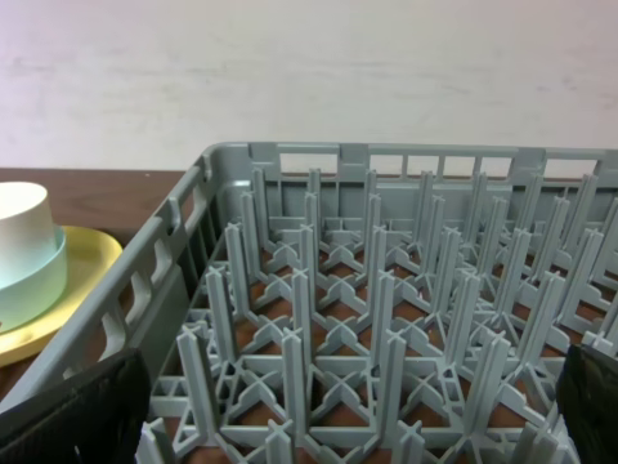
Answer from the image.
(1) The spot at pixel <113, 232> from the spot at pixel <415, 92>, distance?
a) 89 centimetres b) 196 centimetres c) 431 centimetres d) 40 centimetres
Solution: d
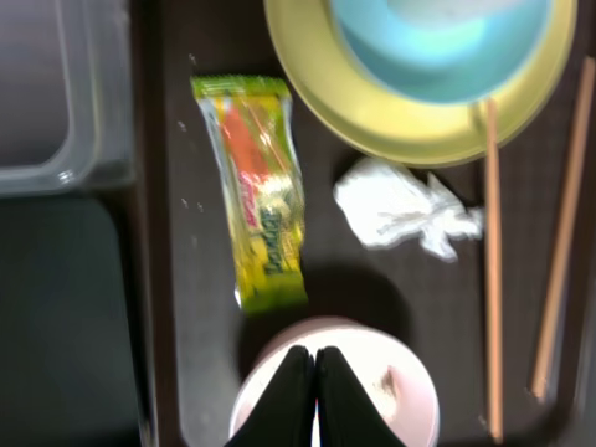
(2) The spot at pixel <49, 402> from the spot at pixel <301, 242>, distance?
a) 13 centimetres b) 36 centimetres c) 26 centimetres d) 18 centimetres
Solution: d
